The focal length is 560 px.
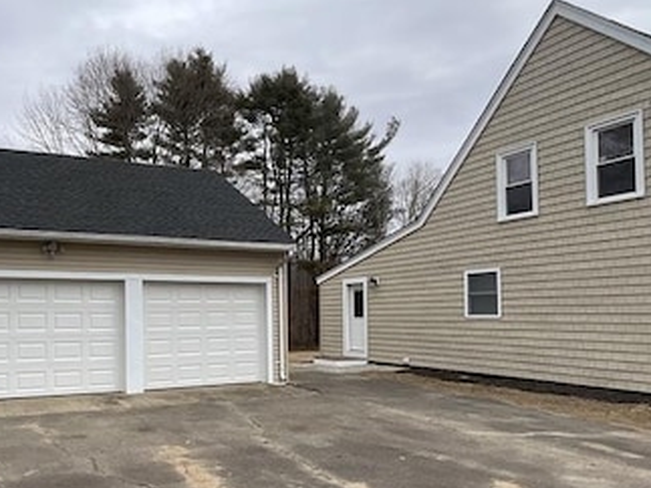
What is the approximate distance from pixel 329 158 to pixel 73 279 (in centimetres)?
1624

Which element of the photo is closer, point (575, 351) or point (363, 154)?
point (575, 351)

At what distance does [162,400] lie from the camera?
27.8ft

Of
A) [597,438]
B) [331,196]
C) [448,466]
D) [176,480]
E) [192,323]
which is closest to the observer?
[176,480]

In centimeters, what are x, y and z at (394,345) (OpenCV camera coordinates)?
(156, 255, 1434)

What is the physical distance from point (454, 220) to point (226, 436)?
27.3 ft

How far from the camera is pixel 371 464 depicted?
542 cm

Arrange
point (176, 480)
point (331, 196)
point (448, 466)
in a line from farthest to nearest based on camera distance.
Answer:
1. point (331, 196)
2. point (448, 466)
3. point (176, 480)

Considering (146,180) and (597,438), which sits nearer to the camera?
(597,438)

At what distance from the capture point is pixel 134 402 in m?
8.19

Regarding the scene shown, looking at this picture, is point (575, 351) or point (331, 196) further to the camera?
point (331, 196)

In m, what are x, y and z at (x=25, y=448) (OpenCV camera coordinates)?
(-3.15, 2.15, 5.23)

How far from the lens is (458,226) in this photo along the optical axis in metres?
13.1

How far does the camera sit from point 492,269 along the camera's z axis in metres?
12.2

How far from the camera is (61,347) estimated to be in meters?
8.54

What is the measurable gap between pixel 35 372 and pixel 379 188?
1879 centimetres

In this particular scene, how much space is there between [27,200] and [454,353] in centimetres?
924

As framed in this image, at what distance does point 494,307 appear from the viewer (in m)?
12.2

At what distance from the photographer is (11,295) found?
26.8 ft

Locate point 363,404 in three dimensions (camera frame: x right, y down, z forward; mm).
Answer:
(545, 2533, 8952)

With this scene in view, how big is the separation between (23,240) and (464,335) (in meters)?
9.04

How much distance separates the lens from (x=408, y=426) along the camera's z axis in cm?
736

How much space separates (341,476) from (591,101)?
847 cm
